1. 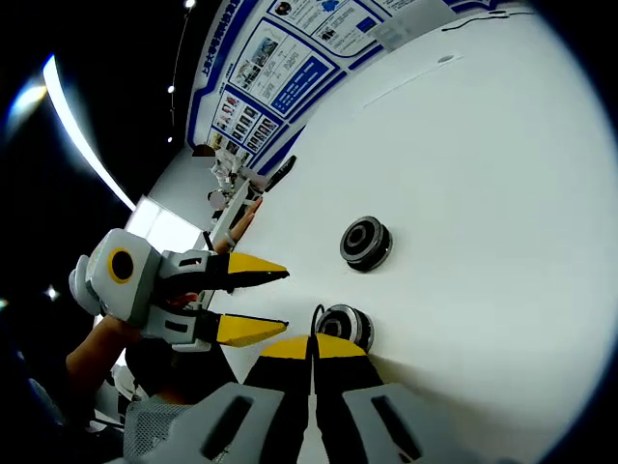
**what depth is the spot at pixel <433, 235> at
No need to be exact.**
approximately 12 cm

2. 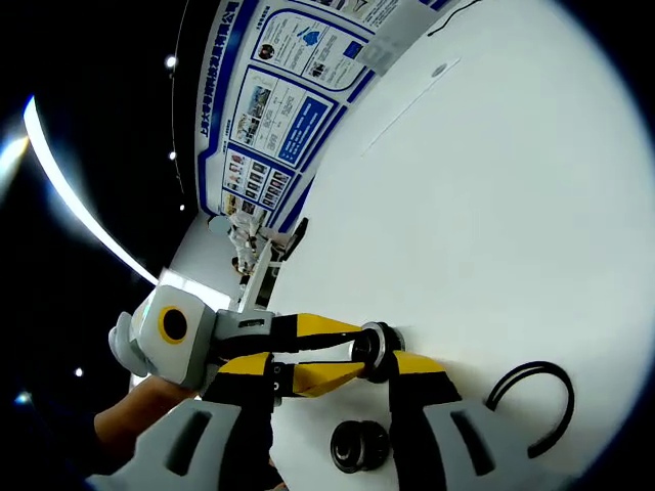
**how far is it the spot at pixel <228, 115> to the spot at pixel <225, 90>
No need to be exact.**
approximately 36 cm

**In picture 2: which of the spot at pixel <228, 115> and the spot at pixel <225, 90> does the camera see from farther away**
the spot at pixel <228, 115>

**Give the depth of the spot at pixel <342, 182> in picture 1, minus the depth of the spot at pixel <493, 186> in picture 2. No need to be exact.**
17 cm

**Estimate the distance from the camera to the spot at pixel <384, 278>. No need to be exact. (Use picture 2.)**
approximately 19 cm

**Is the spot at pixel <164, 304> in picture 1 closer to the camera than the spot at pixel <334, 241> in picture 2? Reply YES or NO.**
YES

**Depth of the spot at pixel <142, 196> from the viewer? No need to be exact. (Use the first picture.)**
approximately 310 cm

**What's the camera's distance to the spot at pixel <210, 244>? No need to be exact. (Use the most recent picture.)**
approximately 399 cm

